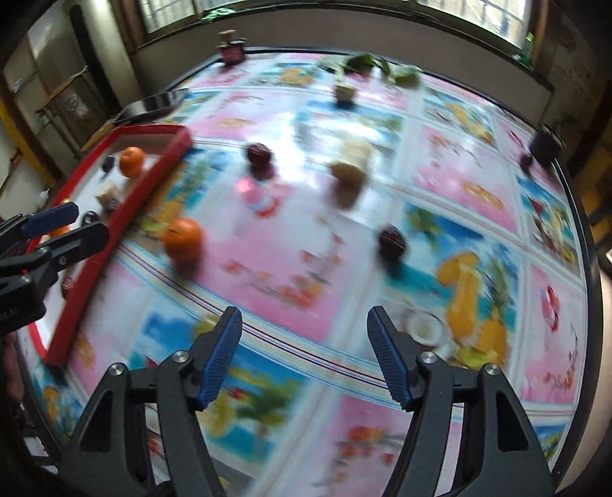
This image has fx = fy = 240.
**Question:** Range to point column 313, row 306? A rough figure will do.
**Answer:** That's 0.15m.

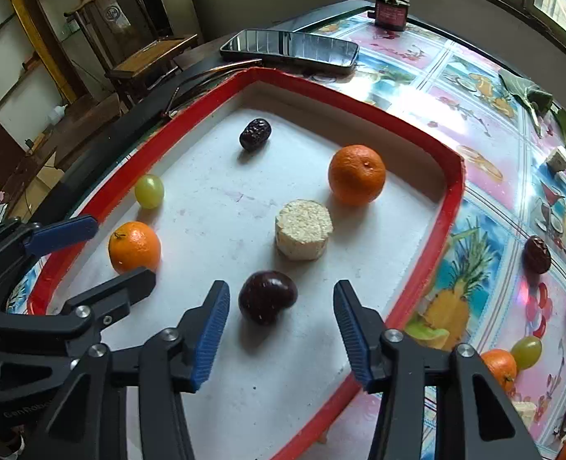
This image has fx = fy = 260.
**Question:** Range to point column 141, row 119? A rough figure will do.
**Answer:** That's 0.22m.

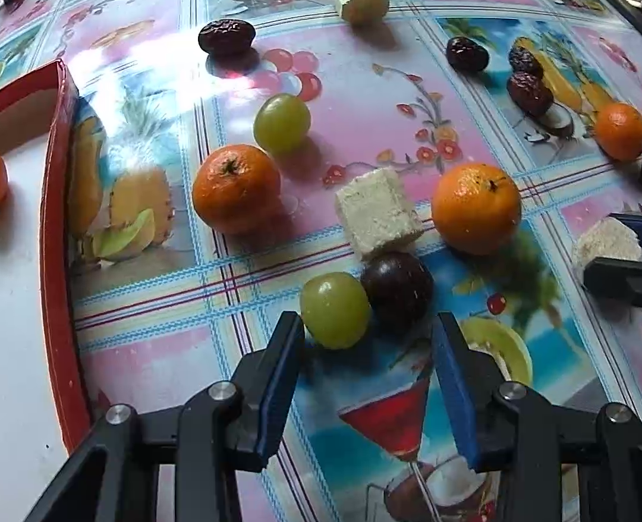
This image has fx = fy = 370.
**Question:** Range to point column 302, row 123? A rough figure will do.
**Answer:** That's 0.14m.

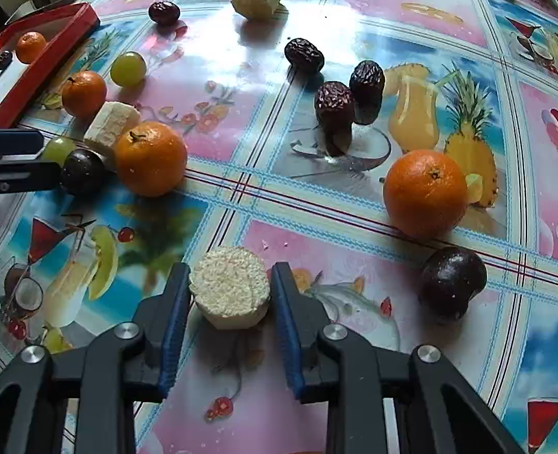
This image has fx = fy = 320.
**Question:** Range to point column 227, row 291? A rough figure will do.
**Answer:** That's 0.11m.

